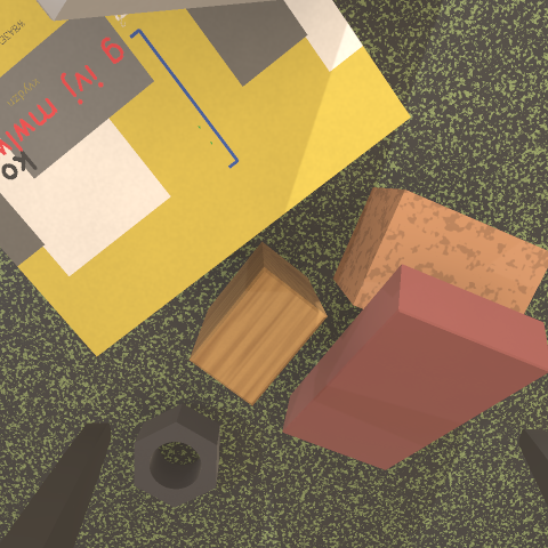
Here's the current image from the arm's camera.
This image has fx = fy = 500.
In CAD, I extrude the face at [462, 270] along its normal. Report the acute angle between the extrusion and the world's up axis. 0°
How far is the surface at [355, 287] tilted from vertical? 1°
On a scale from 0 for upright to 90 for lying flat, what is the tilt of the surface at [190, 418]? 0°
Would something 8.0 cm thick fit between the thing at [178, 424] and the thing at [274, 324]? No
